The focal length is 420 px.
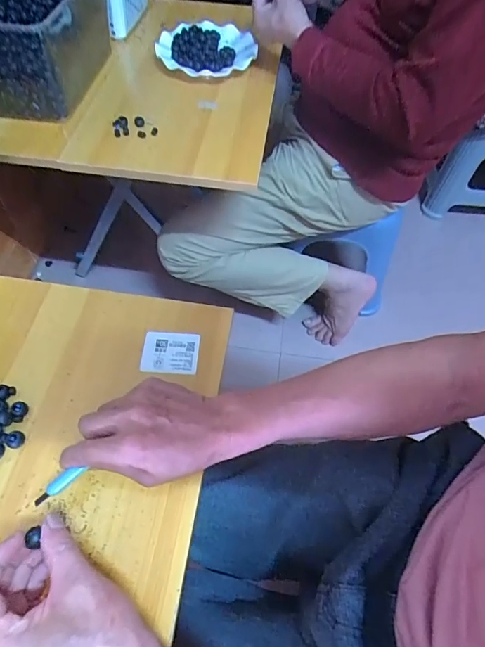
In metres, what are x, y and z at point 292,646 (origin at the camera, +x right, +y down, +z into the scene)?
(0.048, 0.310, 0.400)

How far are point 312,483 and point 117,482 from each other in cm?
20.2

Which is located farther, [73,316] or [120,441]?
[73,316]

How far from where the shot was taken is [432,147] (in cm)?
68.8

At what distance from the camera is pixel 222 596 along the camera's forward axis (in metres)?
0.475

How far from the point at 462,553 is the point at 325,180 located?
60.2 cm

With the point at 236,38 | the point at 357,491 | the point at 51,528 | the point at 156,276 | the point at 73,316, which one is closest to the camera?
the point at 51,528

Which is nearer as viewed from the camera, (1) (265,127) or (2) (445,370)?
(2) (445,370)

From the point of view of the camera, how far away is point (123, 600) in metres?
0.283

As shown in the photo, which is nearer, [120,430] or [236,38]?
[120,430]

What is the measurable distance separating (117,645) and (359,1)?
0.879 m

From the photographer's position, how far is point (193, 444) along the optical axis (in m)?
0.352

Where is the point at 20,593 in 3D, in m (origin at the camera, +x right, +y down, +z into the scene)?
(-0.158, 0.192, 0.297)

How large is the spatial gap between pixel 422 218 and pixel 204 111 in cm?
82.9

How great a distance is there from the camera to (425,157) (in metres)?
0.718

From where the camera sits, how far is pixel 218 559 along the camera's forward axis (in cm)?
51.8

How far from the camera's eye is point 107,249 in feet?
3.525

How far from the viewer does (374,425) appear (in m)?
0.387

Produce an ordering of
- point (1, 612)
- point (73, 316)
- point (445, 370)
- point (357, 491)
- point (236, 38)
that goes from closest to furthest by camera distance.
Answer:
point (1, 612) → point (445, 370) → point (357, 491) → point (73, 316) → point (236, 38)

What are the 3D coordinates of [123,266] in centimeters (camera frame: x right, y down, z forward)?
(-32.1, -15.4, 112.1)

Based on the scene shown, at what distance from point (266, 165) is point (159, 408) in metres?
0.572

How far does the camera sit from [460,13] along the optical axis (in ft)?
1.693

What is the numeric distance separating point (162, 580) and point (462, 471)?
0.936 feet
